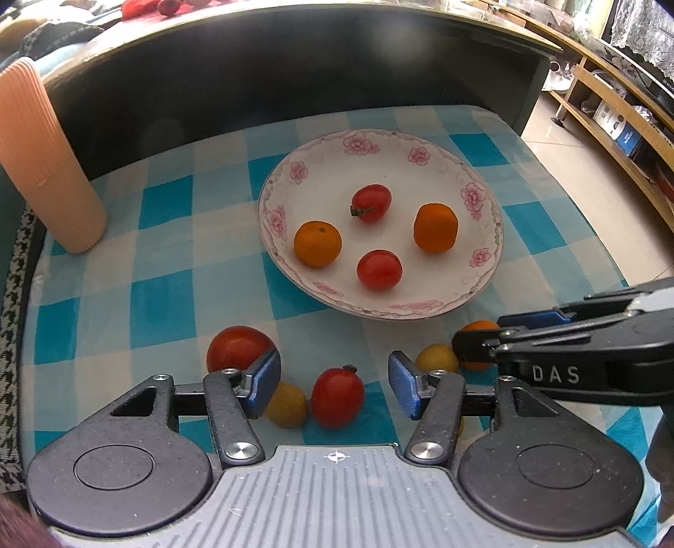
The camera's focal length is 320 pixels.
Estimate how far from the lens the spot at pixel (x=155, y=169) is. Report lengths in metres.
0.280
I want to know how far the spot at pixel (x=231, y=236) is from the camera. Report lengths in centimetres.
24.2
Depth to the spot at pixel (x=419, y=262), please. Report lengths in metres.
0.228
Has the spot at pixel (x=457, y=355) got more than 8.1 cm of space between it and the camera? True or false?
True
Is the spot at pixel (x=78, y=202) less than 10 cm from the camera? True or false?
False
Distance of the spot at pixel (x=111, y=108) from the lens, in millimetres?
214
